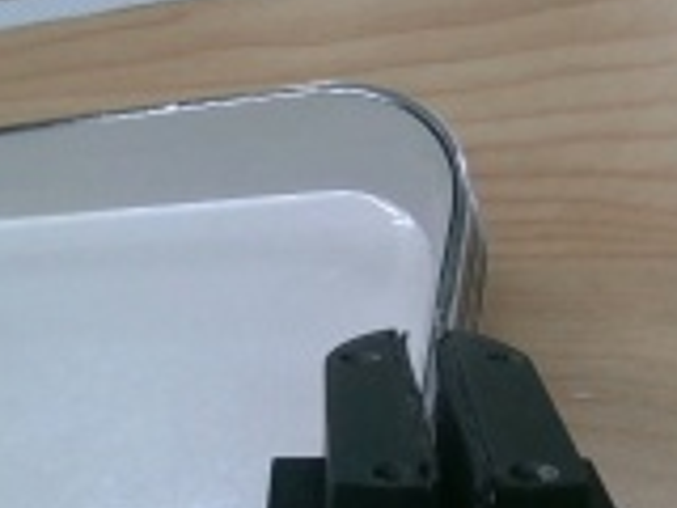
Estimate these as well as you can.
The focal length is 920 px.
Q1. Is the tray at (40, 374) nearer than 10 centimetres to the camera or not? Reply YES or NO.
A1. NO.

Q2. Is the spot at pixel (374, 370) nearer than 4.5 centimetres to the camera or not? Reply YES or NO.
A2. NO.

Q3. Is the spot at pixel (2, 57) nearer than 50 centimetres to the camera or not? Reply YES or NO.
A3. YES.

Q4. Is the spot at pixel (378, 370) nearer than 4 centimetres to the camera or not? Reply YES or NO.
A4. NO.

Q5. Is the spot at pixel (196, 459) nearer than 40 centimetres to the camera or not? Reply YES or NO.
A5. YES.

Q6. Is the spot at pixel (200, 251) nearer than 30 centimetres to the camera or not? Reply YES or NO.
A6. YES.

